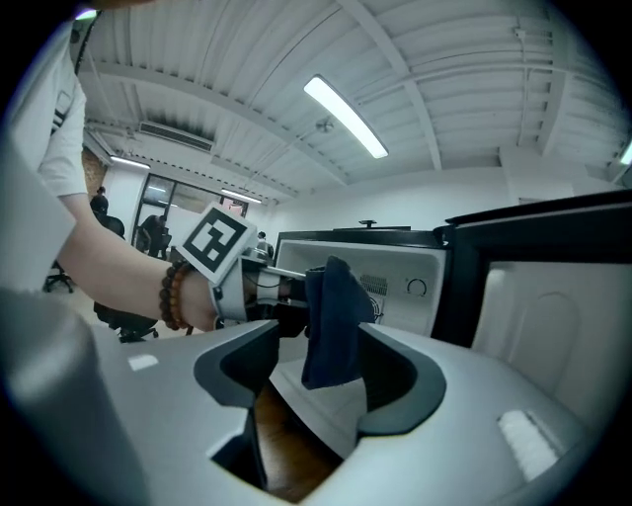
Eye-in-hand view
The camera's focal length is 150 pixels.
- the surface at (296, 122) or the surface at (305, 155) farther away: the surface at (305, 155)
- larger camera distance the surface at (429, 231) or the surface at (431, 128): the surface at (431, 128)
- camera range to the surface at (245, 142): 2.21 meters
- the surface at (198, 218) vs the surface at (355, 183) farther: the surface at (355, 183)
